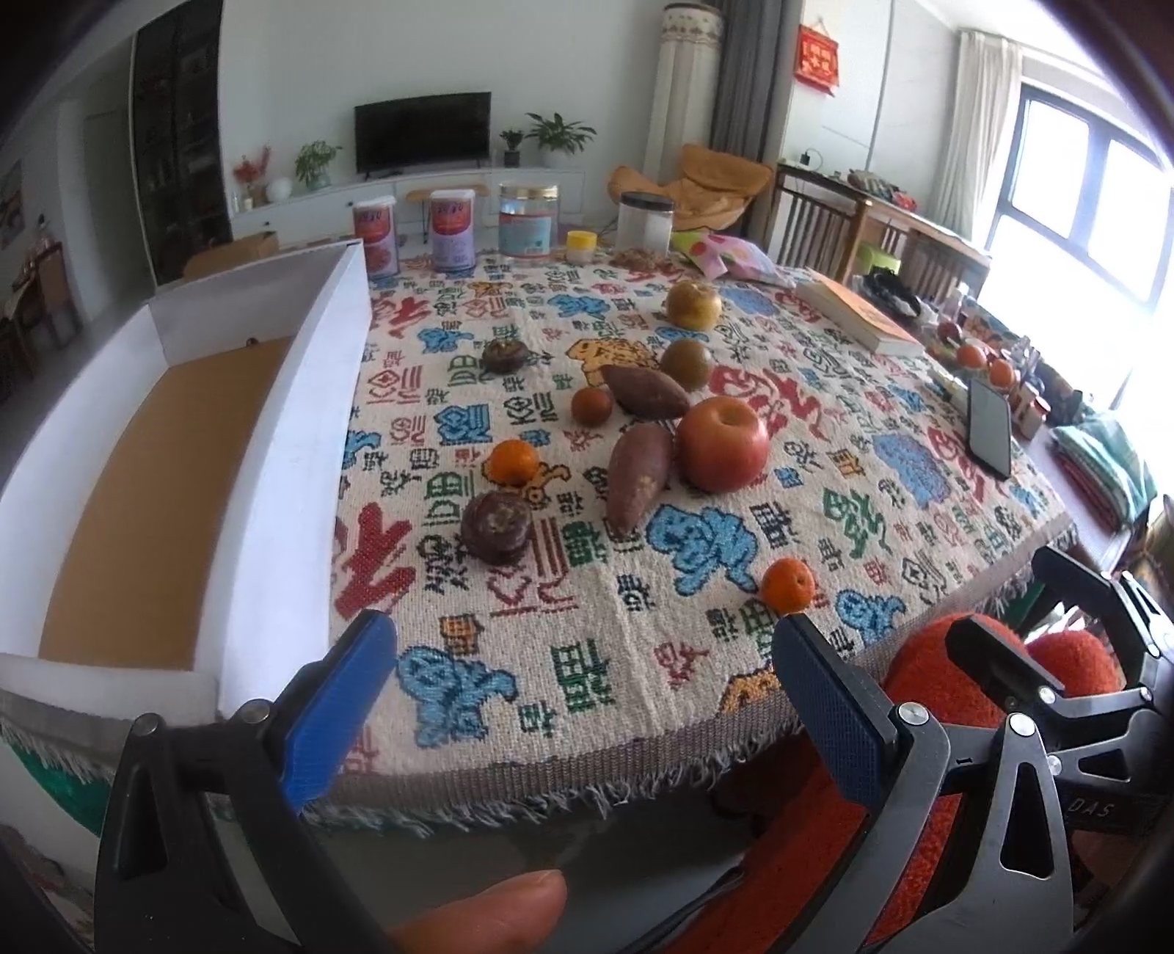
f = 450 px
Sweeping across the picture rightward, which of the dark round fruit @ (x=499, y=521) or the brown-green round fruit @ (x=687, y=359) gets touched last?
the brown-green round fruit

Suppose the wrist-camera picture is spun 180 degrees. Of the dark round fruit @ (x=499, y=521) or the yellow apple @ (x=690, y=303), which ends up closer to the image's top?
the dark round fruit

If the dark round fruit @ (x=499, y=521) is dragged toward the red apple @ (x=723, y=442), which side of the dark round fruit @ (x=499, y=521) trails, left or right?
left

